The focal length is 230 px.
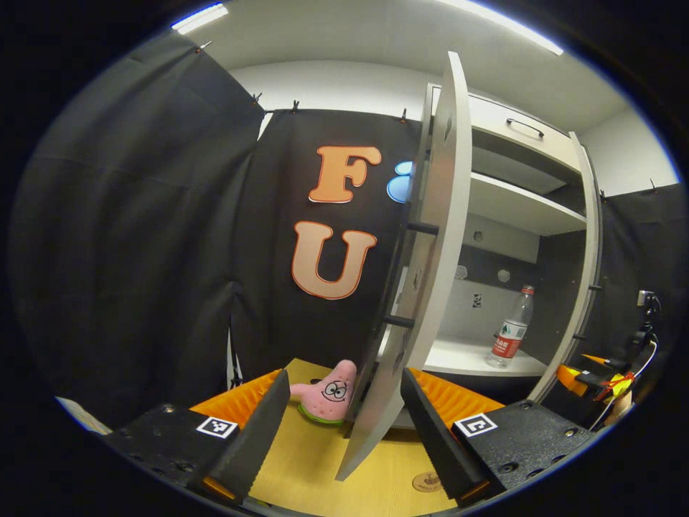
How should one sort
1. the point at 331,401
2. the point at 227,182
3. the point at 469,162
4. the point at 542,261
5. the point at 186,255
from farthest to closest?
the point at 227,182 → the point at 186,255 → the point at 542,261 → the point at 331,401 → the point at 469,162

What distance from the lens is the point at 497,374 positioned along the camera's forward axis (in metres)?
0.36

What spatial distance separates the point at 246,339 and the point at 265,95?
1.56m

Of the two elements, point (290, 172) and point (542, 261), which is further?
point (290, 172)

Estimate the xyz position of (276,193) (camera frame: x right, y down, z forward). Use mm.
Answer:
(-305, -332, 963)

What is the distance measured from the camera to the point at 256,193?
940mm

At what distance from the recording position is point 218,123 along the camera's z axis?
681 mm

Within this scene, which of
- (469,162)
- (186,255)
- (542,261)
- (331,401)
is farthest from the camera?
(186,255)

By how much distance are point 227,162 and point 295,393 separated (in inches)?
38.95

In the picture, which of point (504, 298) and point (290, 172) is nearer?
point (504, 298)

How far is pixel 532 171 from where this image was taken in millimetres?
487

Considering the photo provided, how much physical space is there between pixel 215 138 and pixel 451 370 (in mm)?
1141

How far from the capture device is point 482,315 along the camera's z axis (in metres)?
0.64

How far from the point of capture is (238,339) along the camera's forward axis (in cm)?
91.0

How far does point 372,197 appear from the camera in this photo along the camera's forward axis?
35.37 inches

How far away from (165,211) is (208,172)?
0.839ft

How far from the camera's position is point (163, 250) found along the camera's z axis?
0.58 metres

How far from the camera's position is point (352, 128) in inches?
37.12

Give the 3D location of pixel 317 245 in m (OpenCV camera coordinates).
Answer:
(-0.109, -0.061, 0.921)

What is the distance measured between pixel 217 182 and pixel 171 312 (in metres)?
0.59

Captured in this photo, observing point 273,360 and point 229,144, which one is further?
point 273,360

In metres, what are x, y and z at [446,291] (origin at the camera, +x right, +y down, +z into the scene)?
(0.079, 0.029, 0.164)

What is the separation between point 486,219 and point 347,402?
74.9cm
